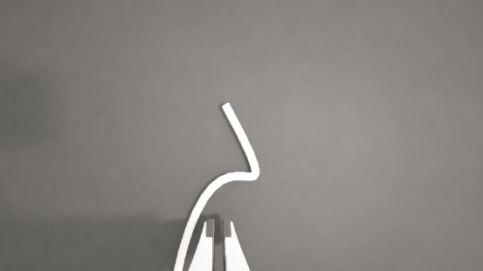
Q1. side-to-side offset of the spot at (259, 98) from fingertips
[centimeters] Digits only. Use signs: + is left.
A1. -2.7

Q2. How far must the fingertips go to be at the spot at (51, 132)? [centimeters] Digits only.
A2. 12.3

Q3. Left or right: which way must the jaws travel to line up with the spot at (145, 36)?
A3. left

Q4. Looking at the wrist camera feed, what's the up/down separation between the spot at (145, 36) and the gripper's pointing line? [centimeters] Digits only. Count down as positive.
A4. -12.4

